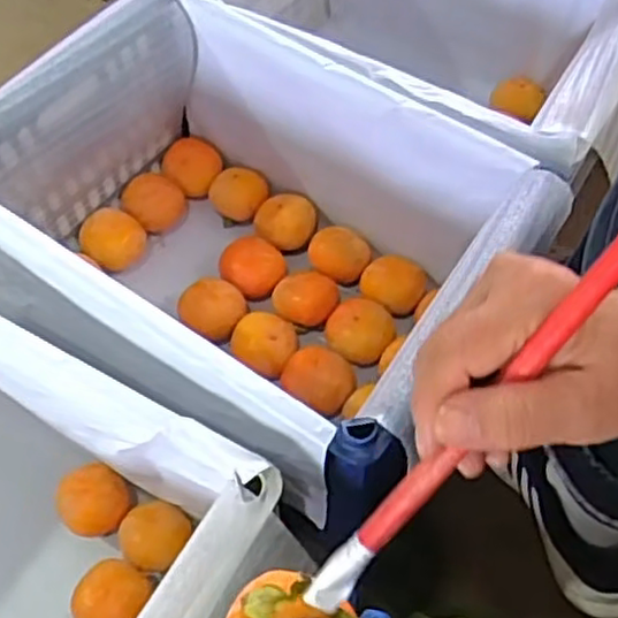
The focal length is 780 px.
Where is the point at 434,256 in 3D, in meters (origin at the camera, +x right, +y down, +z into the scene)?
(0.125, -0.053, 0.778)

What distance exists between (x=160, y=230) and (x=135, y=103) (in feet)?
0.483

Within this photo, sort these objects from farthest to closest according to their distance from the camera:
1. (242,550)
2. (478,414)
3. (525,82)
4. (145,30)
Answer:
(525,82)
(145,30)
(242,550)
(478,414)

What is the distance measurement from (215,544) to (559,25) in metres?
0.695

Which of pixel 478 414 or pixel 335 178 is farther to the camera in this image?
pixel 335 178

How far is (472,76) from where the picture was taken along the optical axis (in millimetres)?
977

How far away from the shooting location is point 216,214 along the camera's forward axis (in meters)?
0.877

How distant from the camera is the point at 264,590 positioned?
1.114ft

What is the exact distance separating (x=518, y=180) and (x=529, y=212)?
0.034m

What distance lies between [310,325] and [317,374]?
0.076 meters

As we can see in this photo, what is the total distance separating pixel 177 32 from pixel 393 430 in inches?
18.01

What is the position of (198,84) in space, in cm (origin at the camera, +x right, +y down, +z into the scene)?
(-11.5, -23.4, 81.0)

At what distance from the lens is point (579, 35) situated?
0.870 meters

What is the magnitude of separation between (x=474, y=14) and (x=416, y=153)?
1.028 feet

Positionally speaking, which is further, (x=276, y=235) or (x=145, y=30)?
(x=276, y=235)

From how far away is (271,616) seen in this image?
32.7 centimetres

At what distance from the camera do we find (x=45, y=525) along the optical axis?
692 mm

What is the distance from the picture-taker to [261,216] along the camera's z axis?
828mm

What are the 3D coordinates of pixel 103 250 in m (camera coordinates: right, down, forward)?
(-0.212, -0.061, 0.806)

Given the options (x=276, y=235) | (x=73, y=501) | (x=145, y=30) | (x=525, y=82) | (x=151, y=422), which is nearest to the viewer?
(x=151, y=422)

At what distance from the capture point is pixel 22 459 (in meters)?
0.706

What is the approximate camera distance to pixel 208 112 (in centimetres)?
83.4

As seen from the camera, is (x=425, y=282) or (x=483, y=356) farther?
(x=425, y=282)
